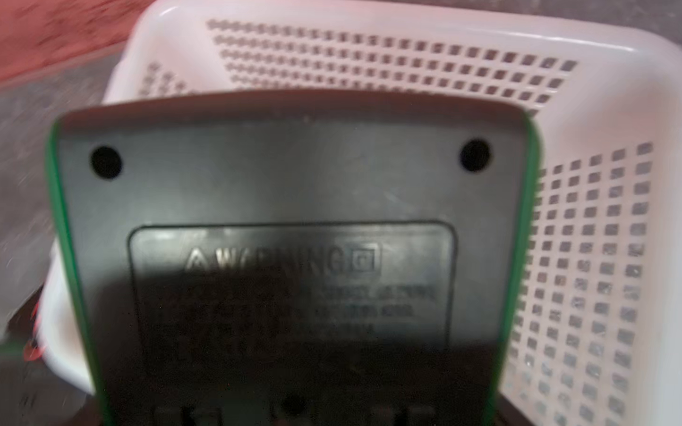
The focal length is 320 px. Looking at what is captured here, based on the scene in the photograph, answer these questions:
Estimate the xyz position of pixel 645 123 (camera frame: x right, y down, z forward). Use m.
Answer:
(0.161, -0.046, 0.195)

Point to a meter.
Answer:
(287, 259)

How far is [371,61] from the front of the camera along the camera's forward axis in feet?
0.760

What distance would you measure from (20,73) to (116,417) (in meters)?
0.530

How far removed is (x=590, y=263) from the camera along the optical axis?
215mm

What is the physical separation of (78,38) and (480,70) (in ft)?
1.479

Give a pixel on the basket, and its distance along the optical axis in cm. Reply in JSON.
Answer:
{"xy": [386, 12], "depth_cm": 20.1}

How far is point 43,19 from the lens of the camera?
1.005ft

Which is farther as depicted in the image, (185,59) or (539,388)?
(185,59)

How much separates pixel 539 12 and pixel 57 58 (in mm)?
550

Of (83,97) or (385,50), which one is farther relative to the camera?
(83,97)

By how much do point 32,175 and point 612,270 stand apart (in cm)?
53.4

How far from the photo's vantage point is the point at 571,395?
0.201 meters

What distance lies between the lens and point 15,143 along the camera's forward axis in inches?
13.20

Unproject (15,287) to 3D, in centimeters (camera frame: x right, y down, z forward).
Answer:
(-36.4, 7.8, 31.1)

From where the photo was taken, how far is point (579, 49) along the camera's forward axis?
0.638ft

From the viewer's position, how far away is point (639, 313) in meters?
0.178

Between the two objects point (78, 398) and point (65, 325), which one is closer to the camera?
point (65, 325)

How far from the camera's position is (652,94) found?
0.191 meters
